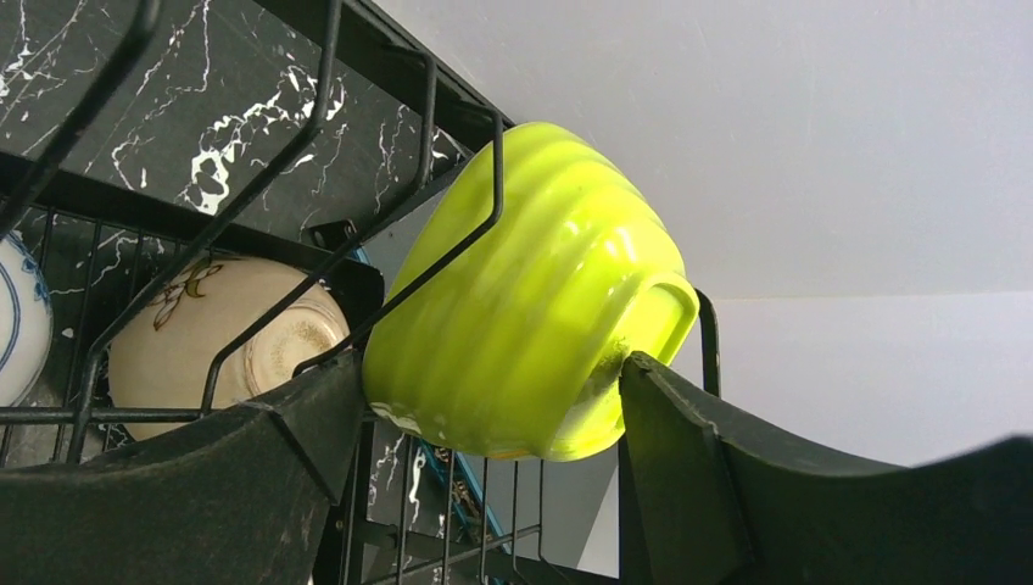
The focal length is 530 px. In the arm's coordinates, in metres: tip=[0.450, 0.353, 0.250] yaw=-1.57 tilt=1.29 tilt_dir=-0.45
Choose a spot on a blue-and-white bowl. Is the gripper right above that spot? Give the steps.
Blue-and-white bowl: pixel (27, 316)
Spot straight below the gripper: (219, 371)
Error right in the picture ~ -0.061 m
Error up in the picture ~ 0.018 m
Picture right, in the arm's axes = (cos(yaw), sin(yaw)) = (cos(-1.57), sin(-1.57)) = (0.001, -1.000)
Picture up, in the arm's axes = (-sin(yaw), cos(yaw)) = (1.000, 0.001)
Move = error right * picture right + error up * picture up = -0.061 * (0.001, -1.000) + 0.018 * (1.000, 0.001) = (0.018, 0.061) m
New position = tip + move = (0.450, 0.353) + (0.018, 0.061) = (0.468, 0.414) m
Distance to move = sqrt(0.018**2 + 0.061**2) = 0.064 m
Lined up (within 0.02 m)? 0.064 >= 0.02, so no
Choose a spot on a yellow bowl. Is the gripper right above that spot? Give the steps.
Yellow bowl: pixel (496, 352)
Spot straight below the gripper: (219, 371)
Error right in the picture ~ -0.025 m (as if seen from straight overhead; perspective puts the point's pixel right of the landing spot)
Error up in the picture ~ -0.001 m
Picture right, in the arm's axes = (cos(yaw), sin(yaw)) = (cos(-1.57), sin(-1.57)) = (0.001, -1.000)
Picture up, in the arm's axes = (-sin(yaw), cos(yaw)) = (1.000, 0.001)
Move = error right * picture right + error up * picture up = -0.025 * (0.001, -1.000) + (-0.001) * (1.000, 0.001) = (-0.001, 0.025) m
New position = tip + move = (0.450, 0.353) + (-0.001, 0.025) = (0.449, 0.378) m
Distance to move = sqrt((-0.001)**2 + 0.025**2) = 0.025 m
Lined up (within 0.02 m)? 0.025 >= 0.02, so no
